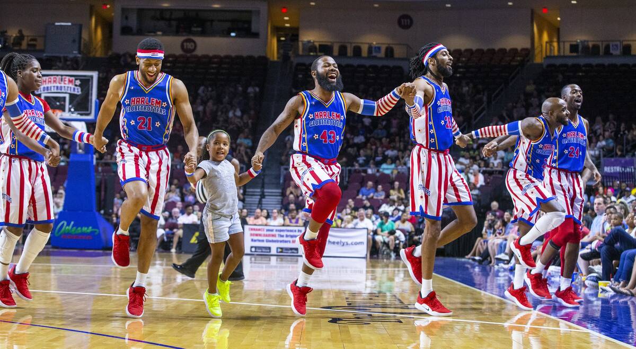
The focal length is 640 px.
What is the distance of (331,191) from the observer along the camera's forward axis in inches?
213

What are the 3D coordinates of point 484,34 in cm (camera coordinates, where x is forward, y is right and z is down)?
(2847, 745, -624)

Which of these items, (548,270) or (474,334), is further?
(548,270)

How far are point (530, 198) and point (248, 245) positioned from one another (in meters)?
10.4

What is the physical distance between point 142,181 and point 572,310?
4207mm

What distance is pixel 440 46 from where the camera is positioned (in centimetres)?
607

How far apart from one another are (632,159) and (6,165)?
1467 centimetres

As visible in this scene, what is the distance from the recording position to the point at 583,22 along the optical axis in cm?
2770

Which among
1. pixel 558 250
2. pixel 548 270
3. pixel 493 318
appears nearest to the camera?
pixel 493 318

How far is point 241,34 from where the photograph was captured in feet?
96.9

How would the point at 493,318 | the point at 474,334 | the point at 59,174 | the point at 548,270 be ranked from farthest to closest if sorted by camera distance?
the point at 59,174
the point at 548,270
the point at 493,318
the point at 474,334

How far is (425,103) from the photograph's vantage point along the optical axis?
584 cm

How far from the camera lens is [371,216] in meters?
16.5

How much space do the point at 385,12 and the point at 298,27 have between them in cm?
521

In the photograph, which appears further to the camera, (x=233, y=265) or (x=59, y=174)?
(x=59, y=174)

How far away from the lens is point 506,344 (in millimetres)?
4207

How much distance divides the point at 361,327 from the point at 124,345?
5.87 feet

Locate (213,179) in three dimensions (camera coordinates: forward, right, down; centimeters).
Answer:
(563, -92, 4)

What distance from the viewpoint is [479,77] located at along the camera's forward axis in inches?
1006

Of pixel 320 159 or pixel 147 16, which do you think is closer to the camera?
pixel 320 159

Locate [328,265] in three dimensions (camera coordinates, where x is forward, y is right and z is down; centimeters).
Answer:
(1225, 21, 176)

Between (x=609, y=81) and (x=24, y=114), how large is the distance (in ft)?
73.4

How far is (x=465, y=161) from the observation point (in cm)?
1927
